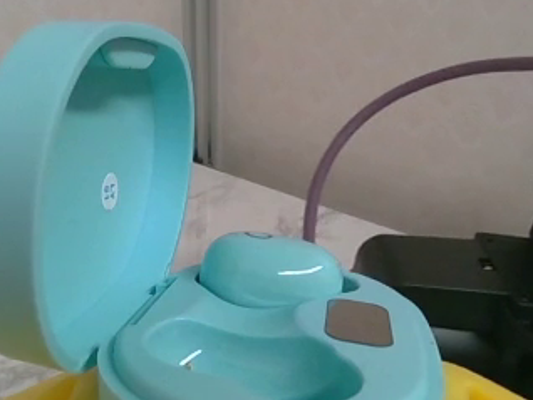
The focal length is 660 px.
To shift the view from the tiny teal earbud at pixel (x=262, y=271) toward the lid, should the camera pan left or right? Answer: left
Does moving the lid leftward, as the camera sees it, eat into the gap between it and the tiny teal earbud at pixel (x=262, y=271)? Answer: no
